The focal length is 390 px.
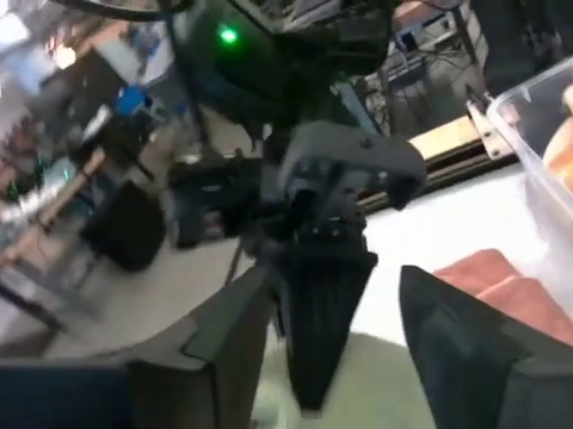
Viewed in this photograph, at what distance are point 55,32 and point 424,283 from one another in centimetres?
522.7

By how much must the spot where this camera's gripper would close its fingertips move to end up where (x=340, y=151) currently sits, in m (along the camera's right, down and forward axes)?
(0.005, -0.043, 0.035)

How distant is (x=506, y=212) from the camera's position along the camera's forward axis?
0.51m

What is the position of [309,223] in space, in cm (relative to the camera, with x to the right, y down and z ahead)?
(1.1, 0.4, 18.4)

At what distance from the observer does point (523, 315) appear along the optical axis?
36.8 centimetres

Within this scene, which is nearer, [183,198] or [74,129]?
[183,198]

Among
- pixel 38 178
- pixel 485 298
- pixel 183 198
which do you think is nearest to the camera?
pixel 183 198

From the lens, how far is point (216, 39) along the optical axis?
0.20 metres

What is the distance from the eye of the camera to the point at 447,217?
567mm

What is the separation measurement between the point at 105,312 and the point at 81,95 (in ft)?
7.88

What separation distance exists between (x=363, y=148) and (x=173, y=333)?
0.10m

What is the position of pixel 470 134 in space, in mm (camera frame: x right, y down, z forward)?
(320, -140, 654)

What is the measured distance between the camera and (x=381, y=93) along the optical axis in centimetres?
243.6

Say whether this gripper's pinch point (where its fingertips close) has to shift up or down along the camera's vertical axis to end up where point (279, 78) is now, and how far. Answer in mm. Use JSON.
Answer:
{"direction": "up", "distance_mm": 96}

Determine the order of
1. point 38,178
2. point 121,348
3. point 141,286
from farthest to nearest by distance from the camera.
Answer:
point 38,178 > point 141,286 > point 121,348

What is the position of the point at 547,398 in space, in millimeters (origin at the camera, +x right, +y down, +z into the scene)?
(36, 25, 50)

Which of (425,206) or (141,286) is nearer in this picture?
(425,206)

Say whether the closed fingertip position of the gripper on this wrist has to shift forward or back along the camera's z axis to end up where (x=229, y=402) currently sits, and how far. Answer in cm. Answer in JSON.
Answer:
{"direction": "back", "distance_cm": 4.2}

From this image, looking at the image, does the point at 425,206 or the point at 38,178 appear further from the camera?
the point at 38,178

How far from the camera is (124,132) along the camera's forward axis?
434.3 centimetres

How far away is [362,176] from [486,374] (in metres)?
0.10

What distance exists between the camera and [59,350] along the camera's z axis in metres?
3.27

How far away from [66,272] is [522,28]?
3.69 metres

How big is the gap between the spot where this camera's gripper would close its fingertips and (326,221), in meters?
0.08

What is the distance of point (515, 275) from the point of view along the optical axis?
391mm

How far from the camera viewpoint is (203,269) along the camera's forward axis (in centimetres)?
279.7

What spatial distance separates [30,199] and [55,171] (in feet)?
1.14
